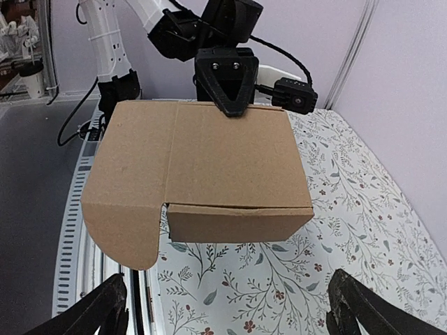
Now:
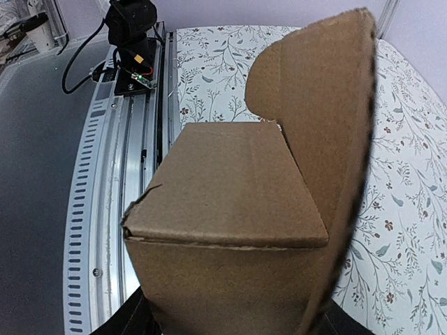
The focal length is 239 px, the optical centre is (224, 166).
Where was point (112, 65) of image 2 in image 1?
[96, 126]
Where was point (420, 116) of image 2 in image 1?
[356, 178]
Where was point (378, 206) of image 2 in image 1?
[308, 253]
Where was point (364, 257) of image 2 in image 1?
[296, 291]
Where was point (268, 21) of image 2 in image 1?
hidden
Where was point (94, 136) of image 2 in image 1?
[82, 187]
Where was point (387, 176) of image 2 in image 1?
[318, 229]
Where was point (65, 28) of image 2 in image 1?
[56, 81]
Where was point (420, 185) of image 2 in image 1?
[350, 236]
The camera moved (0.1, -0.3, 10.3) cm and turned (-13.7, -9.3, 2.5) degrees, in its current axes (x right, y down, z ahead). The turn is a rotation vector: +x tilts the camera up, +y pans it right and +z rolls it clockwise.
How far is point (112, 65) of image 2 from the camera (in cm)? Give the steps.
Same point in image 1: (96, 126)
Lens distortion: too large to triangulate
Depth ≈ 45.3 cm
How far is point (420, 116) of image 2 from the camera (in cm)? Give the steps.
Same point in image 1: (356, 178)
Lens distortion: too large to triangulate
Depth ≈ 41.3 cm
